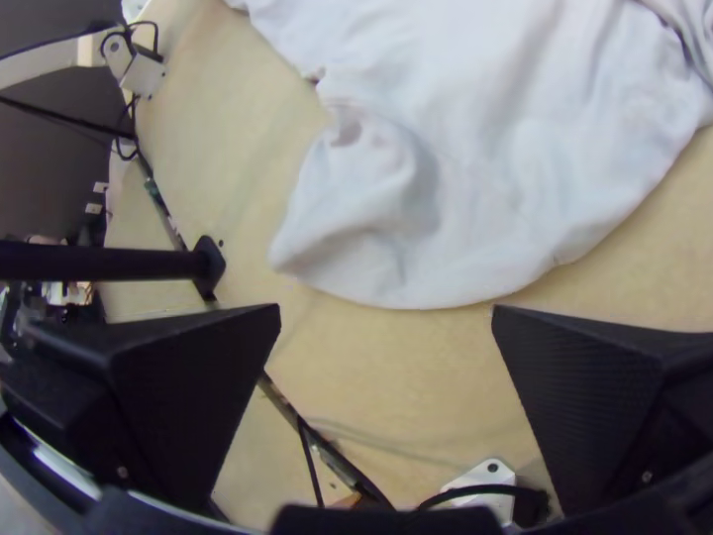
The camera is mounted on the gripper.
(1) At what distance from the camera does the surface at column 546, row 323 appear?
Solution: 7.3 cm
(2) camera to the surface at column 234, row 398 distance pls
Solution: 8.1 cm
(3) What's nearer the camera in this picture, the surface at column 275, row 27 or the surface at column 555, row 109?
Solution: the surface at column 555, row 109
